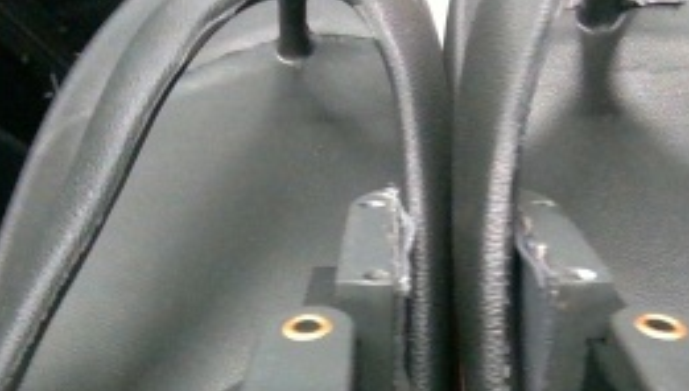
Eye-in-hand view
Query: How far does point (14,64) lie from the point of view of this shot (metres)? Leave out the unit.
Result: 1.182
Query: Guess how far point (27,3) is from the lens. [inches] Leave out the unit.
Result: 45.8
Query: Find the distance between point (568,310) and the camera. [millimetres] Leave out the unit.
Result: 69
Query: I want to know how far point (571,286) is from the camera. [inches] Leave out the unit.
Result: 2.7
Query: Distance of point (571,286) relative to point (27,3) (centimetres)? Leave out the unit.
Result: 131.8
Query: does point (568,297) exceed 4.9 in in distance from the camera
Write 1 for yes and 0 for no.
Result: 0
